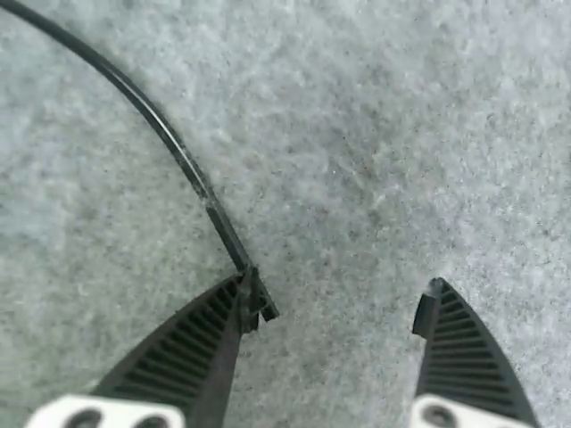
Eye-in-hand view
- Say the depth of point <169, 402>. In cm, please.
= 7.8
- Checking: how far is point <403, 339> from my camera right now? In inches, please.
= 6.0
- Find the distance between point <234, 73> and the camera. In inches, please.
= 5.0
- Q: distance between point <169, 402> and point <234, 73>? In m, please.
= 0.095
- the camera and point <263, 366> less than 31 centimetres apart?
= Yes
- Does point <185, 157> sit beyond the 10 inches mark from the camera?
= No
